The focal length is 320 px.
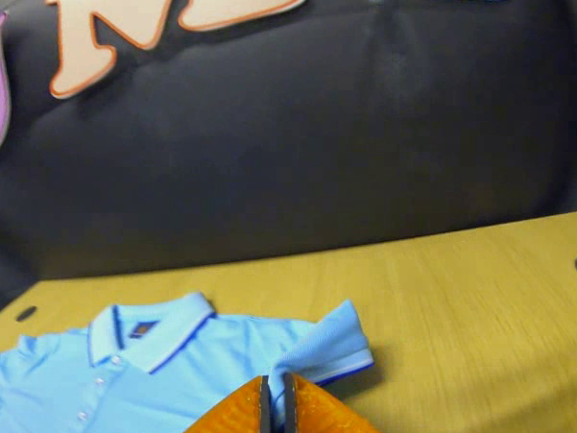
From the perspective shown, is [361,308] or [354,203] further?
[354,203]

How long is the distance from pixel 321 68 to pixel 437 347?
0.338 meters

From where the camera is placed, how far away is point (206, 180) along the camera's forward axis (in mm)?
384

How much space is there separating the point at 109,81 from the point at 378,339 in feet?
1.534

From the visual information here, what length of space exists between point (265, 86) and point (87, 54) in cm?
27.0

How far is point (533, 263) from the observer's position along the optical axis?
0.264 m

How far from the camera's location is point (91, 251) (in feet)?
1.487

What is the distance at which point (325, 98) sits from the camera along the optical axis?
0.327 m

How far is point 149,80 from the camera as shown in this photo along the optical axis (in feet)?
1.075

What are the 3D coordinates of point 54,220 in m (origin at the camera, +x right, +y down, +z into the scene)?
(-0.408, -0.004, 0.423)

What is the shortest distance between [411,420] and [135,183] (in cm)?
43.5

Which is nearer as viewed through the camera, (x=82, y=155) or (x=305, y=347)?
(x=305, y=347)

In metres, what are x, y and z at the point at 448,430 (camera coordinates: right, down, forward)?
(0.108, 0.152, 0.131)

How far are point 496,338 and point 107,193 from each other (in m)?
0.513

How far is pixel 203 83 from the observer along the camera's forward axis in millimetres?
329

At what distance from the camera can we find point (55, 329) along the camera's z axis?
347mm

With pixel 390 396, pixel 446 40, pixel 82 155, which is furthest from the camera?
pixel 82 155

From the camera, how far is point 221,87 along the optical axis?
0.330 metres

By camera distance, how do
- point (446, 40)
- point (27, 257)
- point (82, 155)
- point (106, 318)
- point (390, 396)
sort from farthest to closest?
point (27, 257) → point (82, 155) → point (106, 318) → point (446, 40) → point (390, 396)

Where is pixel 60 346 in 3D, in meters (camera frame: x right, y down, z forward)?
(-0.310, 0.191, 0.294)

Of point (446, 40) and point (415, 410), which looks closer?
point (415, 410)

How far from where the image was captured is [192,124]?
1.152 feet

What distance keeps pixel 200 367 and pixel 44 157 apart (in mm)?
430
